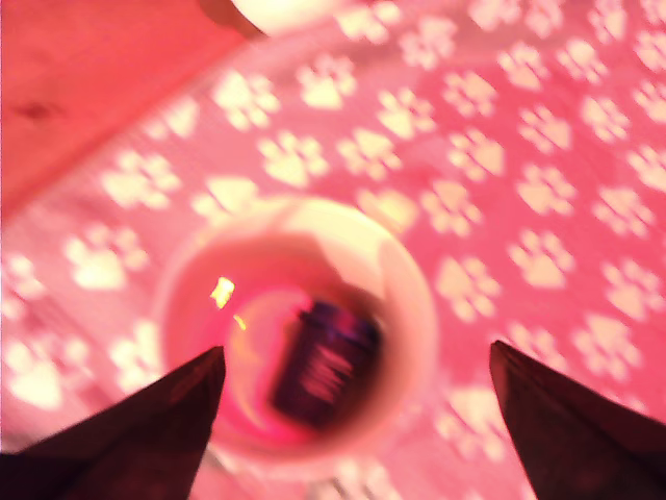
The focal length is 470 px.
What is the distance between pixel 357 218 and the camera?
154 mm

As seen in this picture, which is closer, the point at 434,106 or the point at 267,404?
the point at 267,404

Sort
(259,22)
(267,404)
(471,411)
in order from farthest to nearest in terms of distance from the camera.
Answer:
(259,22)
(471,411)
(267,404)

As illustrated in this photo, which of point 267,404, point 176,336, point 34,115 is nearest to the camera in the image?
point 176,336

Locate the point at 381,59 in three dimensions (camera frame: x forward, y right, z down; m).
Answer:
(0.264, 0.025, -0.109)

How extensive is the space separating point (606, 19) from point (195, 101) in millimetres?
269

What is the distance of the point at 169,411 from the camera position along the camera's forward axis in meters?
0.096

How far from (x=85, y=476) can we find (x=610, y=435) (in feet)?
0.277

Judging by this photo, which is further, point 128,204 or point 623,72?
point 623,72

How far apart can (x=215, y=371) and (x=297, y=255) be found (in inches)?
2.54

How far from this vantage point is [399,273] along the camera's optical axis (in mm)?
155

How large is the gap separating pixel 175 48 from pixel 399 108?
13.2cm

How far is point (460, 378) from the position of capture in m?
0.217

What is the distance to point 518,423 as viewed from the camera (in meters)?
0.109

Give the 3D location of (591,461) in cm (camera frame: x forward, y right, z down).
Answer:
(8.2, 4.4, 3.6)

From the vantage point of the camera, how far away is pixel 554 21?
28.8 centimetres

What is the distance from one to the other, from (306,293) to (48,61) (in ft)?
0.633

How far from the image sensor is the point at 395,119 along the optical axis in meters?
0.266

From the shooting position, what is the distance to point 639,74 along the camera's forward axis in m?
0.305

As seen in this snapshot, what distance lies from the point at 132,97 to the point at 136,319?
123 millimetres

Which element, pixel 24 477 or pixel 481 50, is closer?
pixel 24 477

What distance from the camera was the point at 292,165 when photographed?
0.807 feet

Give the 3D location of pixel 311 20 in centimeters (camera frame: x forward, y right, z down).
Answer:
(24.5, -1.3, -12.2)
